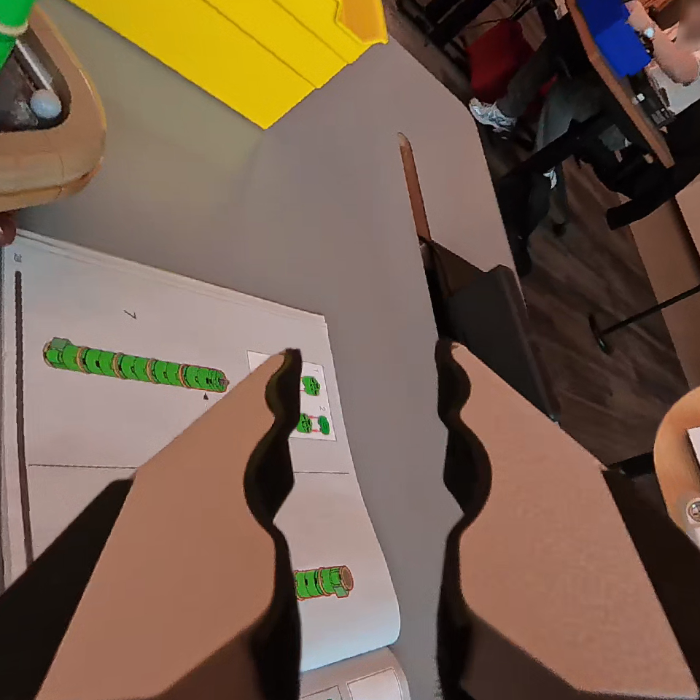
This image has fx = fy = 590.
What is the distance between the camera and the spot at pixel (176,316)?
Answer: 293 mm
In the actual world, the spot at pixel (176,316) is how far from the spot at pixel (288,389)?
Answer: 182 mm
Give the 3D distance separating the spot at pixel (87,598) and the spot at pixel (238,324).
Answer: 251 mm
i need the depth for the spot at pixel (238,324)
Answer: 319 mm
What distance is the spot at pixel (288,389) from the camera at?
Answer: 127 mm
